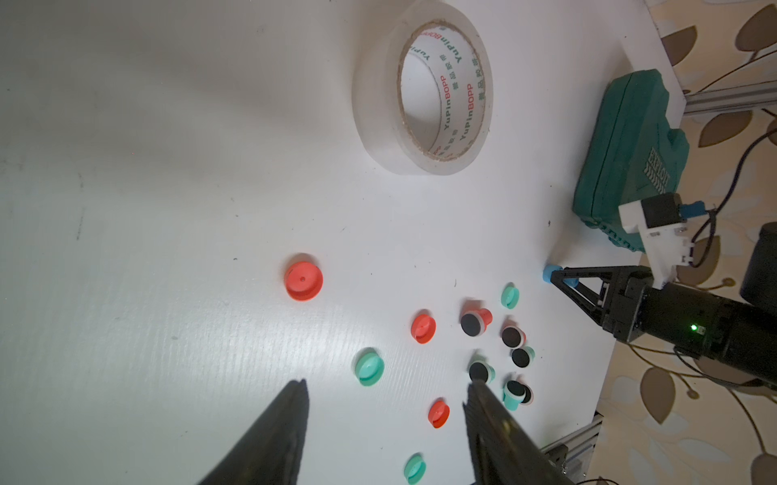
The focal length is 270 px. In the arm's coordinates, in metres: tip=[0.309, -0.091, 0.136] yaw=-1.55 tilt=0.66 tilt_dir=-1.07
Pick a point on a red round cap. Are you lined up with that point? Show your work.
Red round cap: pixel (303, 278)
Going straight down, the gripper lands at: (291, 291)
Gap right in the picture: about 0.009 m
Gap up in the picture: about 0.008 m
Picture right, in the arm's axes = (cos(yaw), sin(yaw)) = (cos(-1.55), sin(-1.55)) = (0.021, -1.000)
Picture up, in the arm's axes = (-sin(yaw), cos(yaw)) = (1.000, 0.021)
Move = gap right * picture right + gap up * picture up = 0.009 * (0.021, -1.000) + 0.008 * (1.000, 0.021) = (0.008, -0.009) m
Target = tip + move = (0.309, -0.091) + (0.008, -0.009) = (0.317, -0.100) m
Distance to move = sqrt(0.008^2 + (-0.009)^2) = 0.012 m
Lined up (within 0.02 m)? 0.012 < 0.02, so yes
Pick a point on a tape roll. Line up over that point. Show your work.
Tape roll: pixel (422, 79)
Going straight down, the gripper lands at: (291, 291)
Gap right in the picture: about 0.113 m
Gap up in the picture: about 0.150 m
Picture right, in the arm's axes = (cos(yaw), sin(yaw)) = (cos(-1.55), sin(-1.55)) = (0.021, -1.000)
Picture up, in the arm's axes = (-sin(yaw), cos(yaw)) = (1.000, 0.021)
Move = gap right * picture right + gap up * picture up = 0.113 * (0.021, -1.000) + 0.150 * (1.000, 0.021) = (0.152, -0.110) m
Target = tip + move = (0.309, -0.091) + (0.152, -0.110) = (0.461, -0.201) m
Distance to move = sqrt(0.152^2 + (-0.110)^2) = 0.188 m
Lined up to begin with (within 0.02 m)? 0.188 >= 0.02, so no
